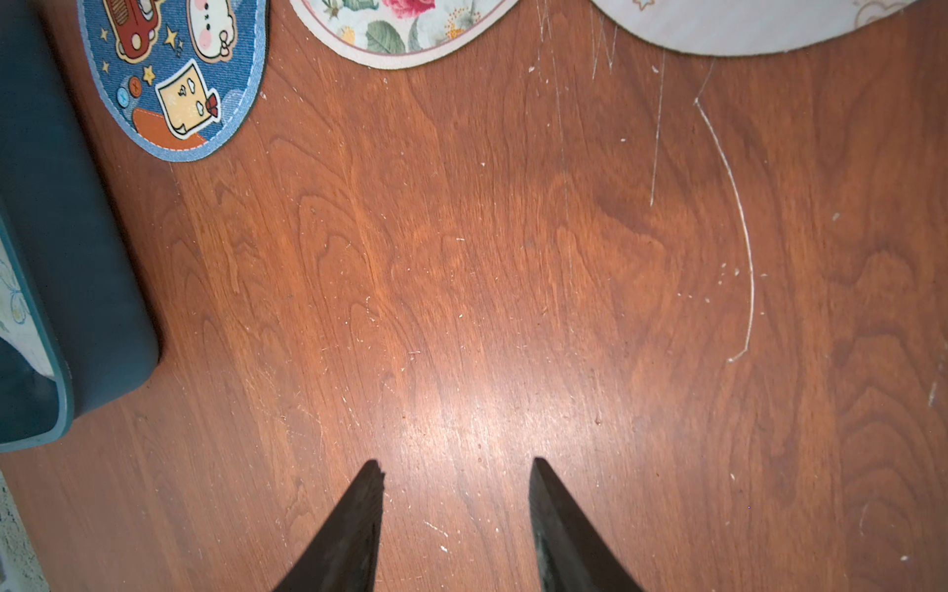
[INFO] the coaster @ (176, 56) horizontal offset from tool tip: left by 0.194 meters
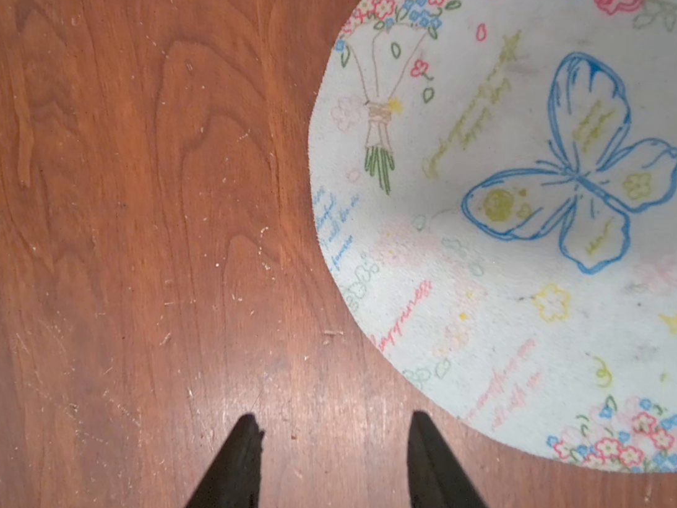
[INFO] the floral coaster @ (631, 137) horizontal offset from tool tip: right by 0.088 meters
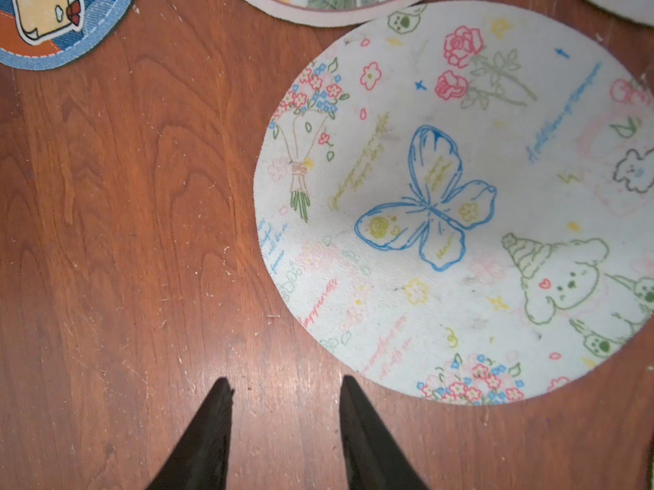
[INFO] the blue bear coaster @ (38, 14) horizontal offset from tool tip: left by 0.158 meters
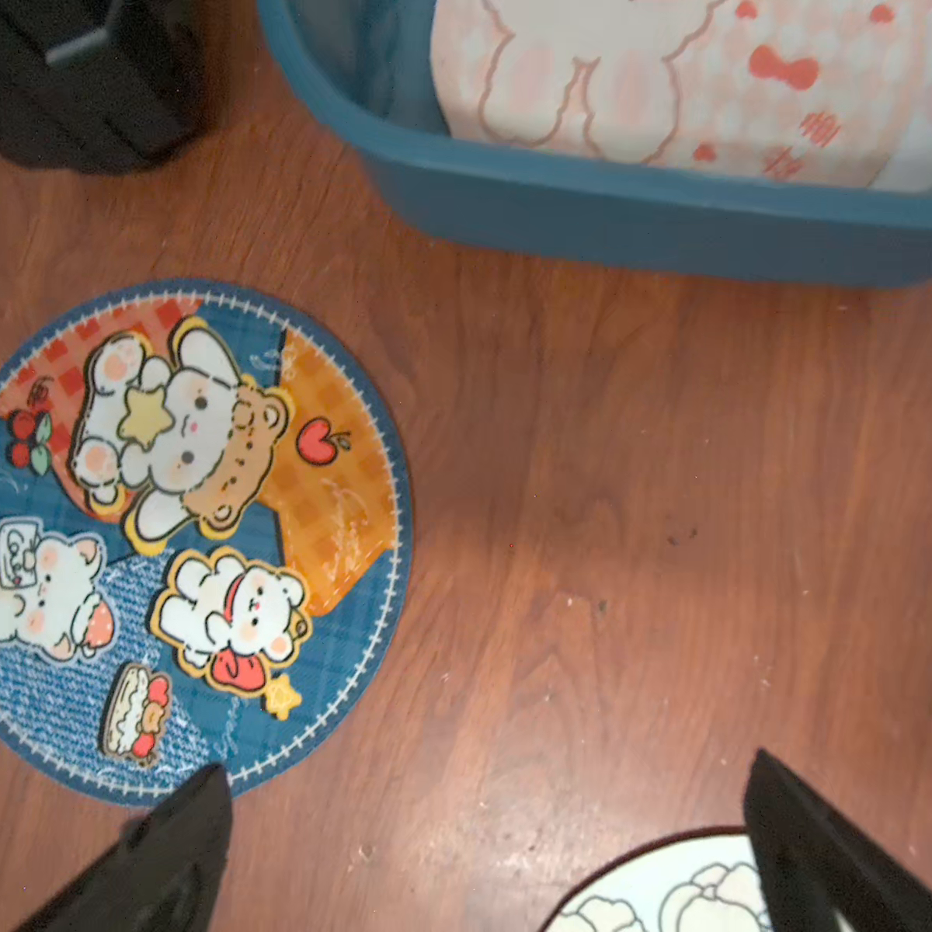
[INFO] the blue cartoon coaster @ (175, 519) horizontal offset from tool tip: left by 0.121 meters
